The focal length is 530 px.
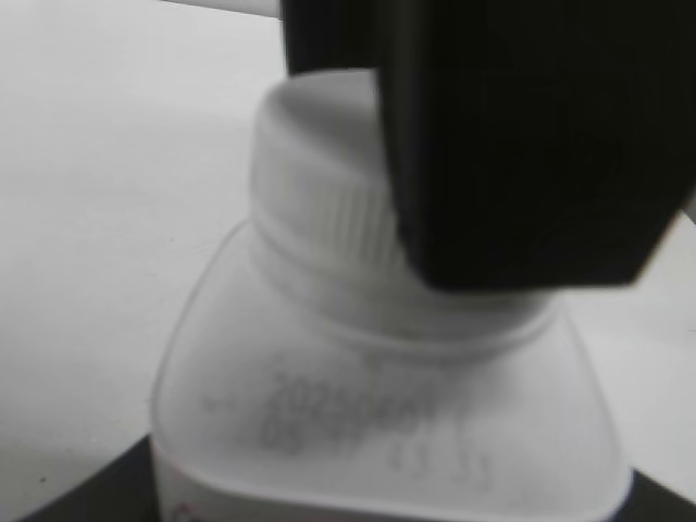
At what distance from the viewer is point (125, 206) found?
268 millimetres

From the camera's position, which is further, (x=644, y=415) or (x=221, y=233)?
(x=221, y=233)

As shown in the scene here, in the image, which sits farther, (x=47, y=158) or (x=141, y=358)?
(x=47, y=158)

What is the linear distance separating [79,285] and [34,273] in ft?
0.067

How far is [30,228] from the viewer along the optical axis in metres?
0.244

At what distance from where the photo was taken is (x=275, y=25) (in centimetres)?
57.4

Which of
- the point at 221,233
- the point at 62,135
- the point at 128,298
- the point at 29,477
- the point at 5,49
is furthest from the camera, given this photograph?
the point at 5,49

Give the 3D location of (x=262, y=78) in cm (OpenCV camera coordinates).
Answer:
(-7.0, -13.4, 43.8)

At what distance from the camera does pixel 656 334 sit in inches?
9.43

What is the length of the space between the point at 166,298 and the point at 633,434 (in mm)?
184

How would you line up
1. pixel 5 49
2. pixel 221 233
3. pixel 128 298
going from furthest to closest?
pixel 5 49 → pixel 221 233 → pixel 128 298

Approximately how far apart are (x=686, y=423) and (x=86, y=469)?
0.207 meters

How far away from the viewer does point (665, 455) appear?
188 mm

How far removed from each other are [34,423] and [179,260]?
3.51 inches

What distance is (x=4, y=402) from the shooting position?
17.1 cm

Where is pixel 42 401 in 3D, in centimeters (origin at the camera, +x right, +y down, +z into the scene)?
(-9.8, 5.1, 17.4)

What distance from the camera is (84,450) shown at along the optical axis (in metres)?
0.162

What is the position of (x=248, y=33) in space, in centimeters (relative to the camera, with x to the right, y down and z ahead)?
(-9.9, -20.9, 53.5)

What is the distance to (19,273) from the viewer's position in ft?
0.720

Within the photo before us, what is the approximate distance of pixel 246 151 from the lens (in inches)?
13.05

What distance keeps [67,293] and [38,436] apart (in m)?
0.066

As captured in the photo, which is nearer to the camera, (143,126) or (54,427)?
(54,427)
